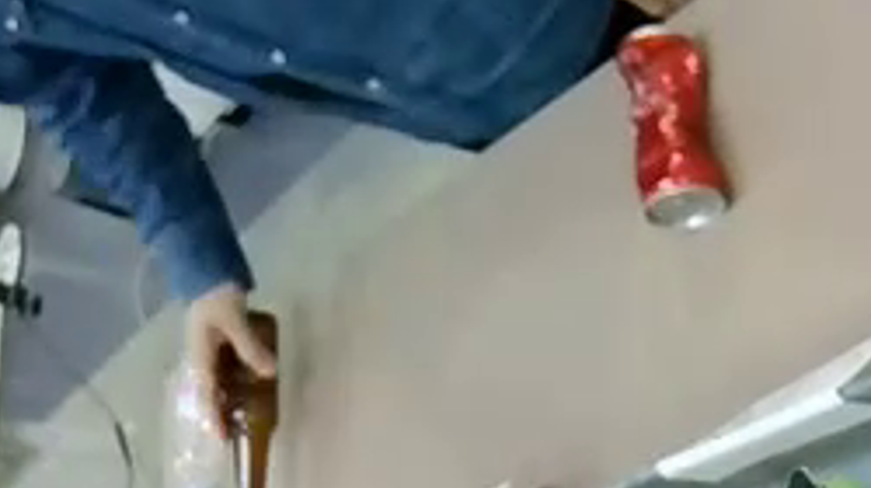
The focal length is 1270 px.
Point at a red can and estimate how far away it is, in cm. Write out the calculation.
Pixel: (660, 61)
Endpoints: (653, 30), (691, 228)
Span in pixels = √((691 - 653)² + (228 - 30)²) = 202 px
Actual span ≈ 13.3 cm
Distance from the camera = focal length × actual span / span in pixels = 1270 × 13.3 / 202 = 83.6 cm
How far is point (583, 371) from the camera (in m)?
0.87
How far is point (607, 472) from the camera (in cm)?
83.2
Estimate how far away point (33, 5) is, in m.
0.95
